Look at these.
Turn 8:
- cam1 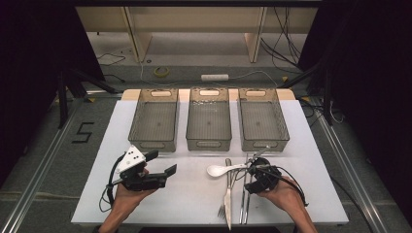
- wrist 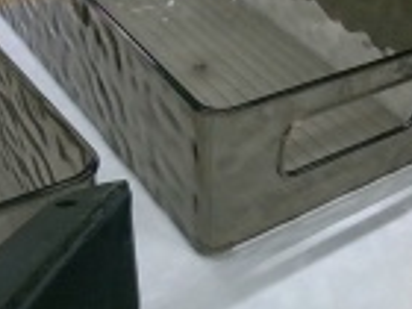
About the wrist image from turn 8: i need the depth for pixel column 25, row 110 0.249 m
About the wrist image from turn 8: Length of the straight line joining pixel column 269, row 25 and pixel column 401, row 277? 0.222 m
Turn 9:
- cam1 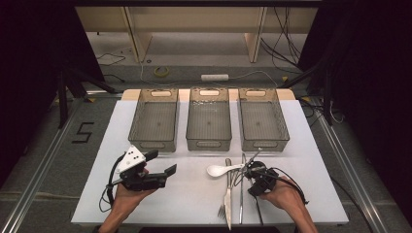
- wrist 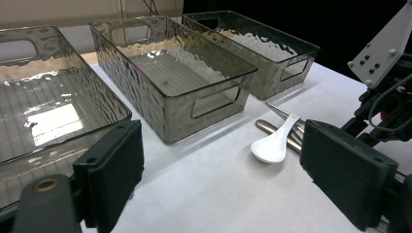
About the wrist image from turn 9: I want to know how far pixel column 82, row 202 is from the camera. 0.063 m
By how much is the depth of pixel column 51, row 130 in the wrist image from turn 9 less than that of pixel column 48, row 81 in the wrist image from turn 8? 0.114 m
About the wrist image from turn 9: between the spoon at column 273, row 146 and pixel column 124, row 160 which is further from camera the spoon at column 273, row 146
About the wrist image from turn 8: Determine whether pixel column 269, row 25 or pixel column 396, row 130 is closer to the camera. pixel column 396, row 130
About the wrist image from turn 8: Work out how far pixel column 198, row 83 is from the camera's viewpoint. 0.374 m
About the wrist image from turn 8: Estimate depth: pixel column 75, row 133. 0.214 m
